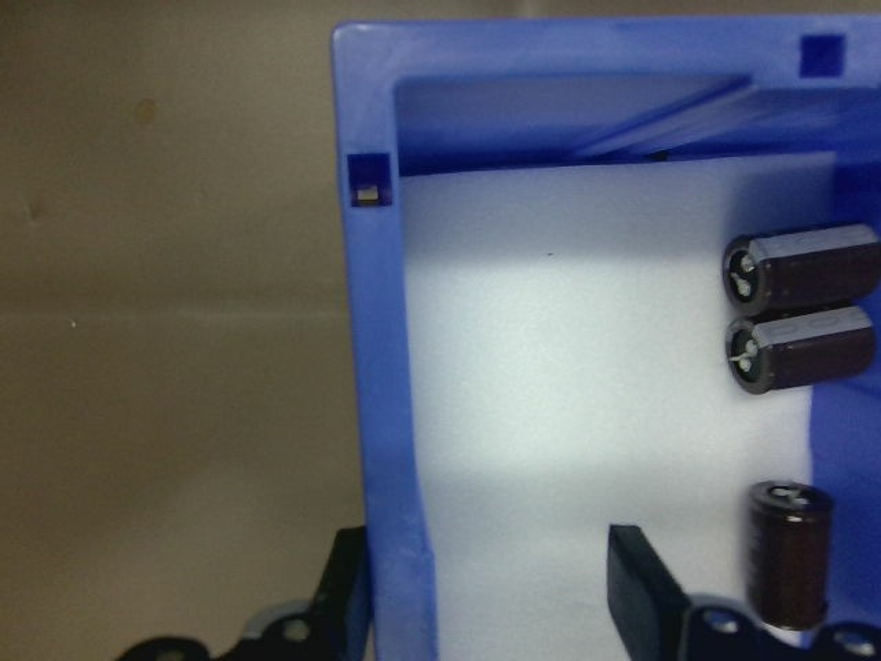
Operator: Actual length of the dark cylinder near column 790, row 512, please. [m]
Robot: Approximately 0.055 m.
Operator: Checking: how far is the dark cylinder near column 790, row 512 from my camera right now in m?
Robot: Somewhere near 0.237 m.
